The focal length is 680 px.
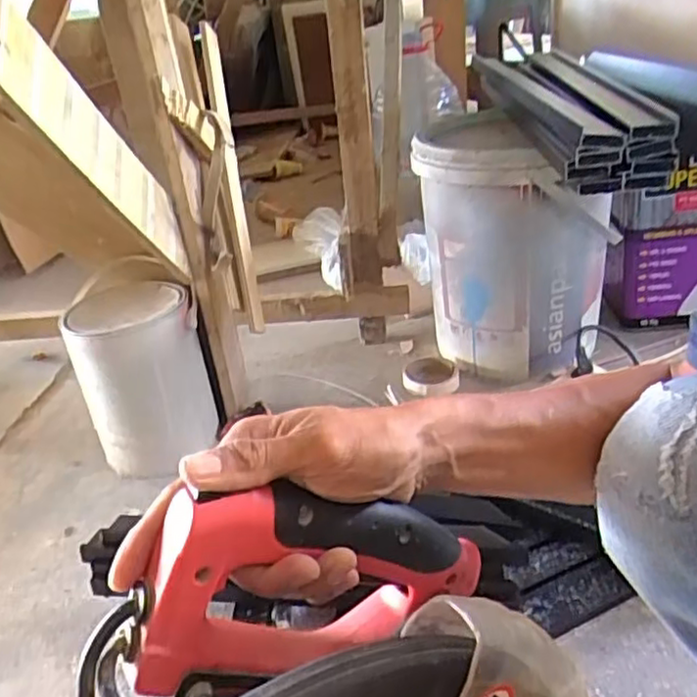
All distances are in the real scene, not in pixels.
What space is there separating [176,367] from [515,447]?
24.98 inches

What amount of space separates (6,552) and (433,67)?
1.315 metres

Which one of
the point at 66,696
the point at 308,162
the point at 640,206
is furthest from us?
the point at 308,162

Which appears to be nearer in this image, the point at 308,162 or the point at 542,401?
the point at 542,401

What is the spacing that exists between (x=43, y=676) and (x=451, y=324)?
71.4 cm

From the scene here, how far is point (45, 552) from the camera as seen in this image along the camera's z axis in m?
0.860

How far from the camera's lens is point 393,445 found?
0.338m

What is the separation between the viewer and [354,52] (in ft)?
3.149

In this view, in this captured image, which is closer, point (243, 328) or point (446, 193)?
point (446, 193)

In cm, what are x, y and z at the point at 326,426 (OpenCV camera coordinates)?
(-1.0, 3.7, 32.4)

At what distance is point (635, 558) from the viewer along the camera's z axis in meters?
0.359

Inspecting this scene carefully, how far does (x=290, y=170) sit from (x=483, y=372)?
1.345m

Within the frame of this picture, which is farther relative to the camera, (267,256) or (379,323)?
(267,256)

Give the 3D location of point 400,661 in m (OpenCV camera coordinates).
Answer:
(0.020, 0.121, 0.264)

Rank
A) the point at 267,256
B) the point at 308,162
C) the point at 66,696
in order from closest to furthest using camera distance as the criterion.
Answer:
the point at 66,696 → the point at 267,256 → the point at 308,162

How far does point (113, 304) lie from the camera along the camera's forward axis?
0.979 meters

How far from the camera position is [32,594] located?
795 millimetres

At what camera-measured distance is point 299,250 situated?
1591mm

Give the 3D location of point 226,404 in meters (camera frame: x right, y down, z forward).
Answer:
(-0.184, 0.085, 1.030)

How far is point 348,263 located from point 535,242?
1.045 ft

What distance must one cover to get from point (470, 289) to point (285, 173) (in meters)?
1.330

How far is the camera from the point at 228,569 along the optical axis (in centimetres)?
31.4

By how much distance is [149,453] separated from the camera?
3.122 feet
